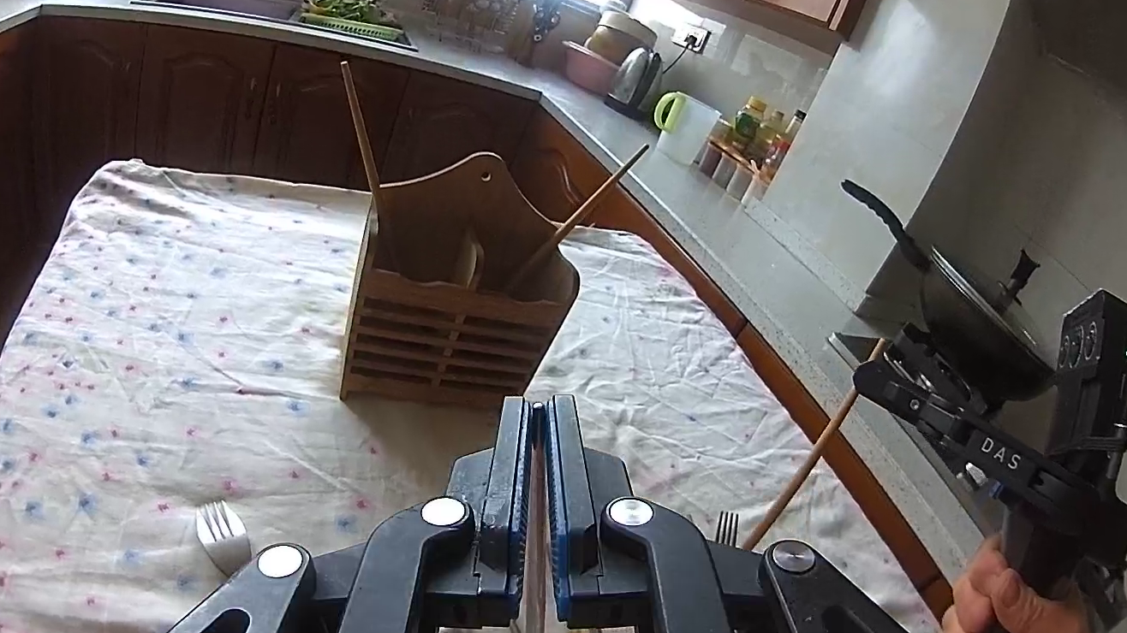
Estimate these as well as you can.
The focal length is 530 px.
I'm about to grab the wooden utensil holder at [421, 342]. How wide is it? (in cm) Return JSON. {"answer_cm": 14.9}
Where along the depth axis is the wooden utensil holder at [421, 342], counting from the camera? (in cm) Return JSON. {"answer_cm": 35.7}
